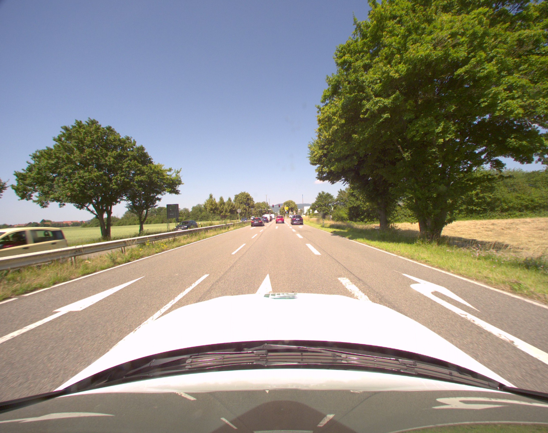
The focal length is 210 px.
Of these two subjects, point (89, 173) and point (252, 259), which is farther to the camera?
point (89, 173)

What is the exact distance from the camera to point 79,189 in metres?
19.6

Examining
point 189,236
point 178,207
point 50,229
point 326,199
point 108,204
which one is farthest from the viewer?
point 326,199

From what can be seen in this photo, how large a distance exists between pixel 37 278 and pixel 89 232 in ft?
17.5

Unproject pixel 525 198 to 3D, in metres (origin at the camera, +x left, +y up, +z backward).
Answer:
(-46.91, 3.14, -38.88)

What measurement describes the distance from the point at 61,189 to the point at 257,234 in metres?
18.9

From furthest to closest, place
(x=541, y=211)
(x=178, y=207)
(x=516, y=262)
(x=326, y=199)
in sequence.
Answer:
1. (x=326, y=199)
2. (x=541, y=211)
3. (x=178, y=207)
4. (x=516, y=262)

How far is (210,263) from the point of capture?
6.75 m

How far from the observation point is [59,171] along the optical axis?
19612mm

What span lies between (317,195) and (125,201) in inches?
2018

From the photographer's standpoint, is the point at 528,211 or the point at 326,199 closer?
the point at 528,211

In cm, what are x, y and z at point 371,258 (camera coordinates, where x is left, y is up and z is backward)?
(-322, -146, -704)

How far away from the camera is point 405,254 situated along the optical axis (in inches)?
289

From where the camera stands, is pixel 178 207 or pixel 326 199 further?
pixel 326 199

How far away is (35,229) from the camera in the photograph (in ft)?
25.4

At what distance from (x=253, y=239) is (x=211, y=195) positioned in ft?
179

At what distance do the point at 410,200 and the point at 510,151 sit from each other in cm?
406

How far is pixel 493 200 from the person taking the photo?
39.7 meters

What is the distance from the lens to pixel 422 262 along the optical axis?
20.3 ft

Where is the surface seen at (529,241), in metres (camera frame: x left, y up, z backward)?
(-17.21, -1.77, -14.04)

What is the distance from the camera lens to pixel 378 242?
10.1 metres

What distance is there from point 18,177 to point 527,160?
37076mm

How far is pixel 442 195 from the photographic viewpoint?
10339mm
